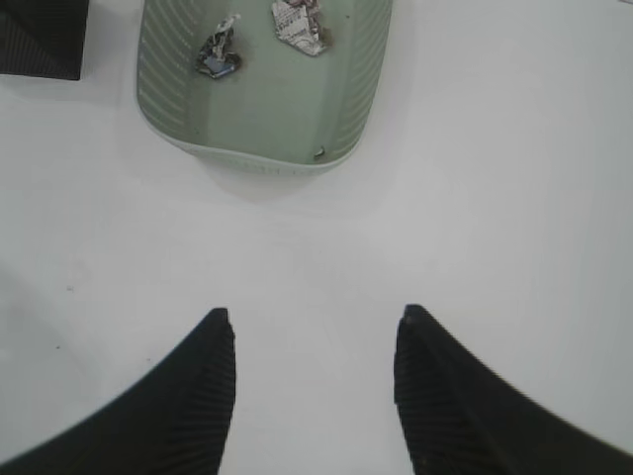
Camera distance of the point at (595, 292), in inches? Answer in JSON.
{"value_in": 16.0}
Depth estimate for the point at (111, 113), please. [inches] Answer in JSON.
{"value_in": 15.4}
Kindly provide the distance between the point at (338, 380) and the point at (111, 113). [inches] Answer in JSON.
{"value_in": 11.0}
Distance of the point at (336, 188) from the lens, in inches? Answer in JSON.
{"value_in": 15.7}
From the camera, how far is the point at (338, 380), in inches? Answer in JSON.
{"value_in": 15.0}
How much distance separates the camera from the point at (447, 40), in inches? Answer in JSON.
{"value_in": 16.6}
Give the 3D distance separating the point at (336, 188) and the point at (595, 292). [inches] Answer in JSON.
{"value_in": 9.1}
